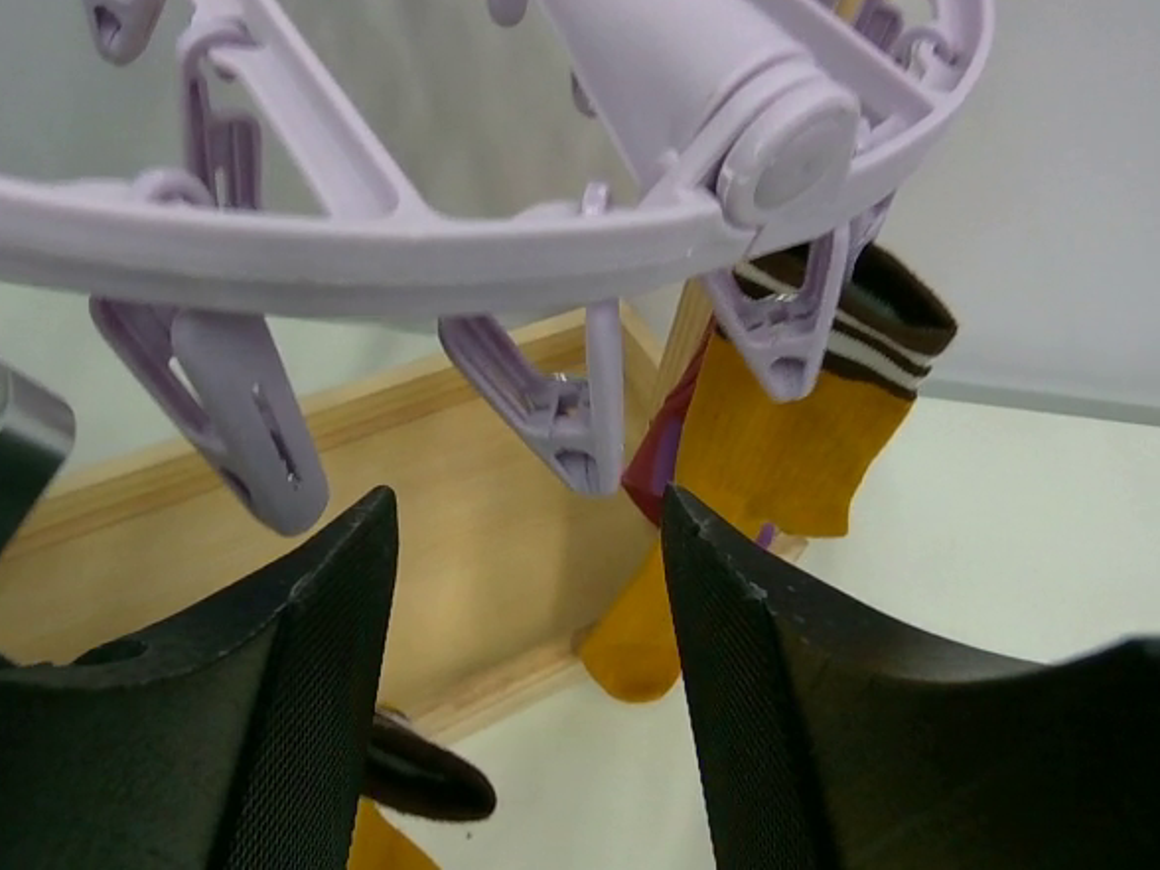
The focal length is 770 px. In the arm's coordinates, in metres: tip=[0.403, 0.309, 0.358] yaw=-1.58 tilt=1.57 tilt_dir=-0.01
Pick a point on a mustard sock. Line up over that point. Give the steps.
Mustard sock: at (764, 460)
Spot straight below the gripper: (489, 849)
Gap right in the image ~ 0.108 m
Gap up in the image ~ 0.109 m
Image right, in the arm's axes = (cos(yaw), sin(yaw)) = (cos(-1.58), sin(-1.58)) = (-0.009, -1.000)
Image up, in the arm's axes = (-sin(yaw), cos(yaw)) = (1.000, -0.009)
Move = gap right * image right + gap up * image up = 0.108 * (-0.009, -1.000) + 0.109 * (1.000, -0.009) = (0.108, -0.109) m
Goal = tip + move = (0.403, 0.309) + (0.108, -0.109) = (0.511, 0.200) m
Length of the move = sqrt(0.108**2 + (-0.109)**2) = 0.153 m
Lined up before the move (within 0.02 m)? 0.153 >= 0.02, so no
